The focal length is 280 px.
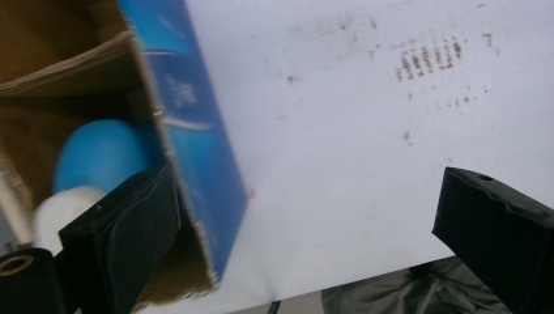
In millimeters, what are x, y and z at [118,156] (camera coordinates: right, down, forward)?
(-92, -1, 163)

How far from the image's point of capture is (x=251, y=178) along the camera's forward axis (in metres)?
0.33

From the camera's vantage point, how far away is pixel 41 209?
0.396ft

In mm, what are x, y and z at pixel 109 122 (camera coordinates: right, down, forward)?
(-103, -21, 172)

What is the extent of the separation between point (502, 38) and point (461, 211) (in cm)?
31.5

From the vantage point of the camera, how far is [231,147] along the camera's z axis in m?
0.32

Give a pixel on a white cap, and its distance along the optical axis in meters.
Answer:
(64, 213), 0.120 meters

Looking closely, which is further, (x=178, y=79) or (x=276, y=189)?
(x=276, y=189)

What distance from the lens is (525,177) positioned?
32.9 centimetres

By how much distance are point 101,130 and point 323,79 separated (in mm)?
218

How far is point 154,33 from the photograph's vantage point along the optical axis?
0.18 metres

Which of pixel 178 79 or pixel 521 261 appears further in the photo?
pixel 178 79

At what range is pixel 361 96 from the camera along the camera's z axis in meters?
0.31

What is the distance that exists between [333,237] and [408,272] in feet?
0.89

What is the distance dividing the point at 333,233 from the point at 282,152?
117 mm

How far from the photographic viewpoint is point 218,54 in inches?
11.83

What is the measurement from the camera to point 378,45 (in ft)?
0.98

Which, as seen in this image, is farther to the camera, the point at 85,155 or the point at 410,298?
the point at 410,298
